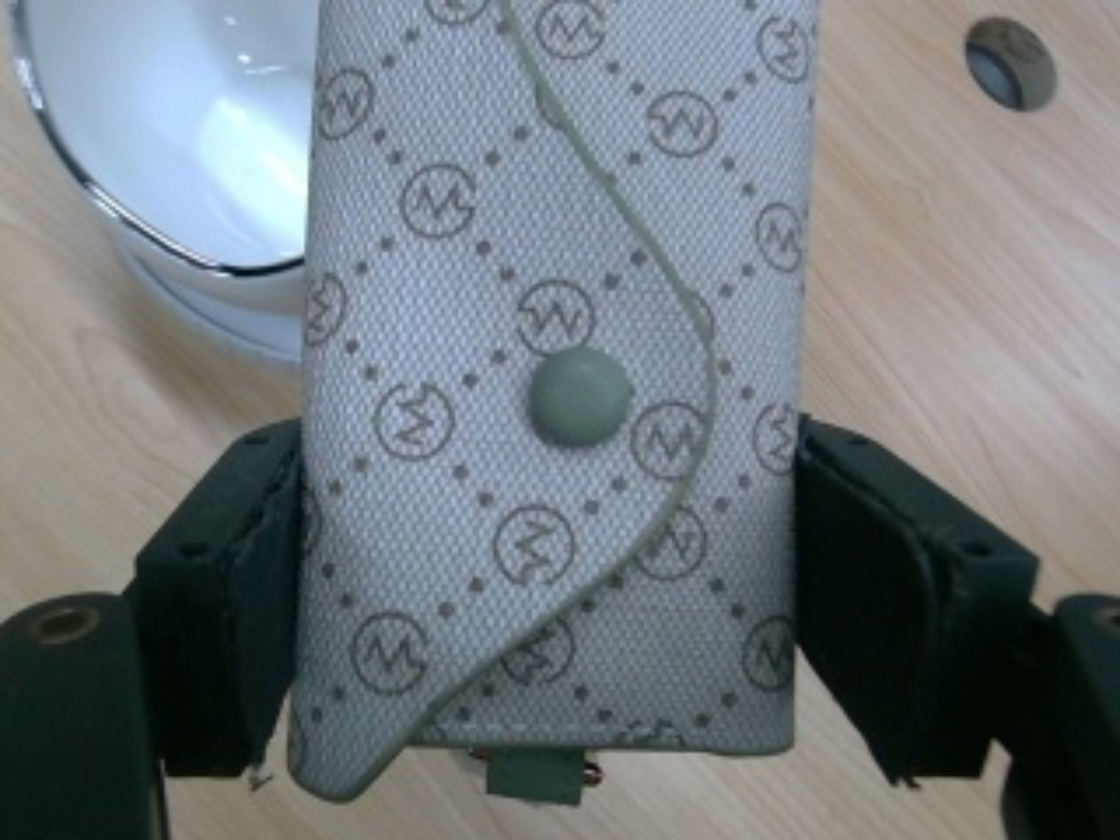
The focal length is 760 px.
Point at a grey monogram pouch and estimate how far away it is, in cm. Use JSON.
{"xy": [554, 376], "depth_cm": 8.0}
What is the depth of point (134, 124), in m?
0.21
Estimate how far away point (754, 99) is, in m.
0.08
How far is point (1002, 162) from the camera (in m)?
0.33
